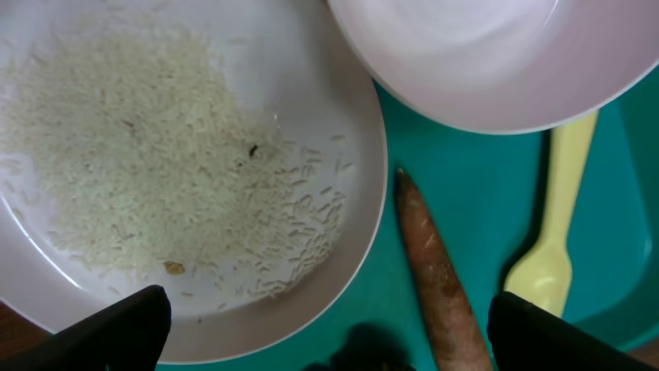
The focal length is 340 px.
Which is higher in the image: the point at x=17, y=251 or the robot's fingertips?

the point at x=17, y=251

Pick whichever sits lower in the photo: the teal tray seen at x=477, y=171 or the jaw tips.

the jaw tips

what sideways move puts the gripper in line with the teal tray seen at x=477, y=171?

70 mm right

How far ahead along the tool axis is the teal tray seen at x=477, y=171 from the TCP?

74 mm

